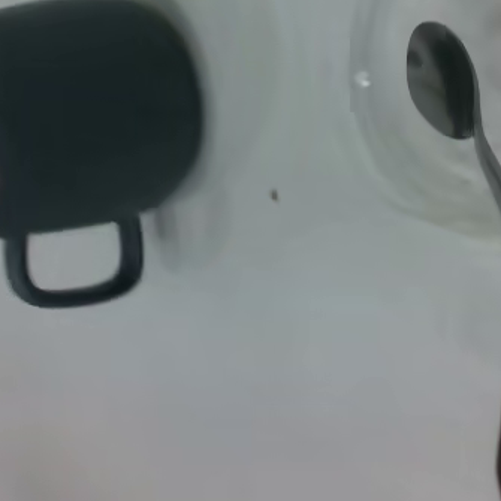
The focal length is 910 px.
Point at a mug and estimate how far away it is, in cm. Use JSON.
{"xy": [60, 103], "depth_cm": 31.6}
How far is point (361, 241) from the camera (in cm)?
29.7
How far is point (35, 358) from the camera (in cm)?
55.8
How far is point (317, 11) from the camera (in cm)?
29.4
